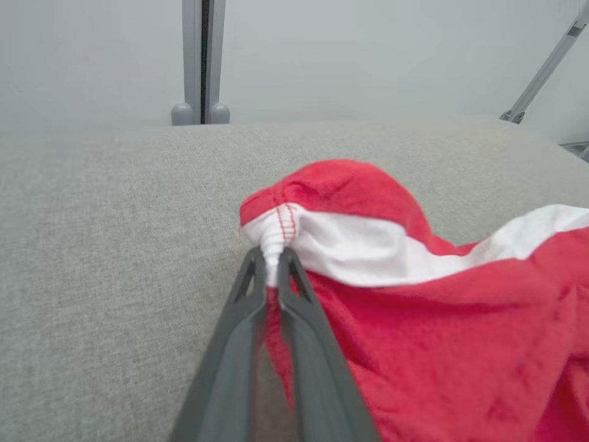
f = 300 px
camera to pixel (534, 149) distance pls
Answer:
447 millimetres.
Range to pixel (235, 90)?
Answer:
597 millimetres.
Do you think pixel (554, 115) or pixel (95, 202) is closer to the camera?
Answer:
Pixel (95, 202).
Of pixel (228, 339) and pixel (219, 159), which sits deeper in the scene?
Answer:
Pixel (219, 159).
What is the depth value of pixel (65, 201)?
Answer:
173 millimetres.
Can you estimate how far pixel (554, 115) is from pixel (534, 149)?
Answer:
937 millimetres.
